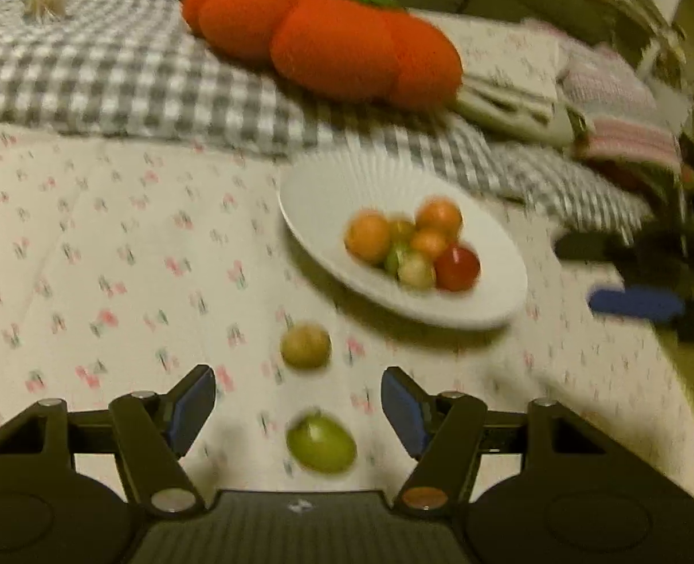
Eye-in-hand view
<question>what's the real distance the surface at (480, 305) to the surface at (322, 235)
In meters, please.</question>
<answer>0.126 m or so.</answer>
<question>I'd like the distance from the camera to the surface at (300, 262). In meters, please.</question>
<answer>Depth: 0.302 m.</answer>
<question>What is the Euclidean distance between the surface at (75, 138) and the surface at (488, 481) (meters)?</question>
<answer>Just about 0.429 m.</answer>
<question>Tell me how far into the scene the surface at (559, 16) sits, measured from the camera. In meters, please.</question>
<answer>0.890 m, roughly.</answer>
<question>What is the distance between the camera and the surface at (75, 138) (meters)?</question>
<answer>Maybe 0.322 m.</answer>
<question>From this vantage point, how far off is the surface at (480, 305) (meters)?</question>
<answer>It's about 0.300 m away.</answer>
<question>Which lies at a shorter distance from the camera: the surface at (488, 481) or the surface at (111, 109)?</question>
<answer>The surface at (488, 481), I think.</answer>
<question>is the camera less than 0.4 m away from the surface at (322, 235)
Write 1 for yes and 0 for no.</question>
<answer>1</answer>
